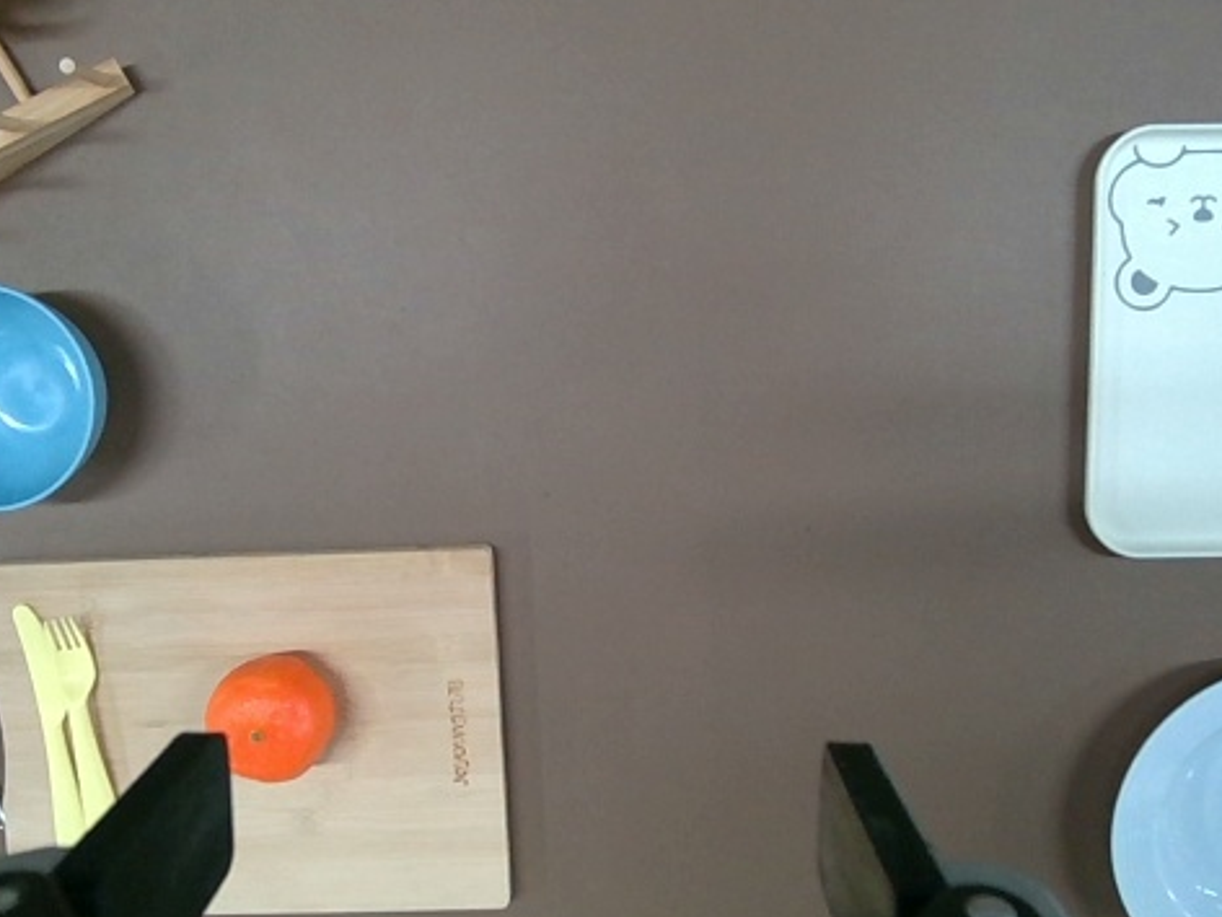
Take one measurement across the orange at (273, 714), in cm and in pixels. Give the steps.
True size ~ 7.2 cm
Edges: (246, 664), (305, 771)
Size in pixels = sqrt((305 - 246)**2 + (771 - 664)**2) = 122 px
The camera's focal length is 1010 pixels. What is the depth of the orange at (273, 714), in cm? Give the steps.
Depth = focal length * true size / size in pixels = 1010 * 7.2 / 122 = 59.6 cm
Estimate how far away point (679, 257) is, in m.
0.622
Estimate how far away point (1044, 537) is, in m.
0.634
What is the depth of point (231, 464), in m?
0.638
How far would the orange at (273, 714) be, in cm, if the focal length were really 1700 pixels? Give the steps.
Depth = focal length * true size / size in pixels = 1700 * 7.2 / 122 = 100.3 cm
